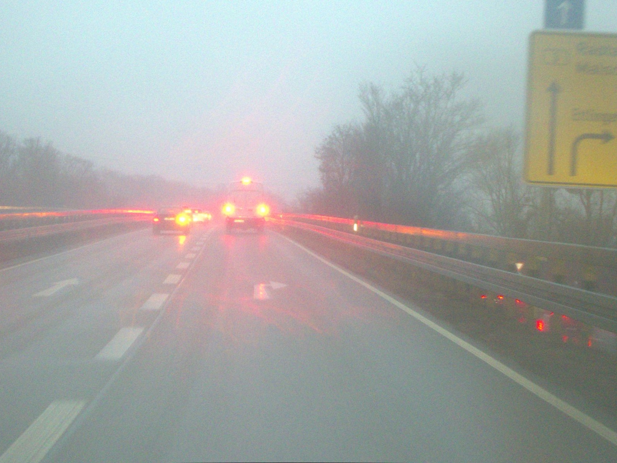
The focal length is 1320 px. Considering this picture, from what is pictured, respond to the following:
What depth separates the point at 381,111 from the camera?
1948 cm

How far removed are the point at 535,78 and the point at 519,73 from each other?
256 millimetres

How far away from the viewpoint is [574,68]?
19081 millimetres

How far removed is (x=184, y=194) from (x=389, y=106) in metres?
43.9

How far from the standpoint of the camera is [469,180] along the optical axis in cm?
1929

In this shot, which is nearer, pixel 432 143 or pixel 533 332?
pixel 533 332

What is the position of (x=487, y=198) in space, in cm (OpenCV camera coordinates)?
(260, -48, 1925)

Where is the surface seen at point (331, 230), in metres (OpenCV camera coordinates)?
(0.67, -0.03, 37.86)

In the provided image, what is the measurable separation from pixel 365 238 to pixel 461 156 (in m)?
18.5

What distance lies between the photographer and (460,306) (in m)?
19.3

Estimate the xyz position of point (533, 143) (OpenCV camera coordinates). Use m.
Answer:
(3.25, -1.26, 19.13)

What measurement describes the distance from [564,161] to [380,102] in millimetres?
2797

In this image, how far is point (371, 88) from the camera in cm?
1950

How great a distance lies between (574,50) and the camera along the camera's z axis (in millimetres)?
19077

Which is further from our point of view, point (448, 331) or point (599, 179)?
point (599, 179)

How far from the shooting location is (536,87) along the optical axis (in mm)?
19133

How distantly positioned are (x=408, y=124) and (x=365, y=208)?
60.3 ft

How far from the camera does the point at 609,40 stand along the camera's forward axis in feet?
62.4

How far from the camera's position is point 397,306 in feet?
63.8

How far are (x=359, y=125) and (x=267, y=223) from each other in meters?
48.4

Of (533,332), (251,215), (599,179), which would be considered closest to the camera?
(533,332)

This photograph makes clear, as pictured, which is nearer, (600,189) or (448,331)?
(448,331)

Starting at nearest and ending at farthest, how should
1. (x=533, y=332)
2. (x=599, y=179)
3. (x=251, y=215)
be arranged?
(x=533, y=332) → (x=599, y=179) → (x=251, y=215)
